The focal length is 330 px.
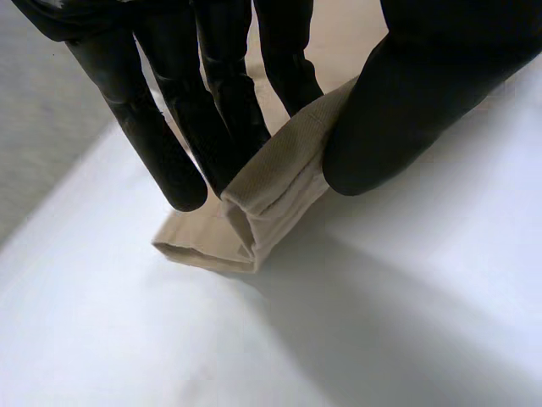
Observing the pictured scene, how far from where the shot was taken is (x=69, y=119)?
59.7 centimetres

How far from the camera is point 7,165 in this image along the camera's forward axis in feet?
1.854

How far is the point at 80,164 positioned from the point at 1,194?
13.5 centimetres

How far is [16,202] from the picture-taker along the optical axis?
58.9cm

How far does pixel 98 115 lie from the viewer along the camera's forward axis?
62.2 centimetres

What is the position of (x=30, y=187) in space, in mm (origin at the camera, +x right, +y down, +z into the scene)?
(-435, -33, 595)

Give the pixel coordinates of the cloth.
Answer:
(272, 195)

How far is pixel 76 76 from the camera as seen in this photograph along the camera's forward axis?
1.915ft

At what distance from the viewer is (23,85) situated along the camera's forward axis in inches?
21.46

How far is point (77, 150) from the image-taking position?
620mm

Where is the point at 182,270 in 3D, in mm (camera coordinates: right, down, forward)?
(-80, 58, 299)

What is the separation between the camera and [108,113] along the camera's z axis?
632 mm
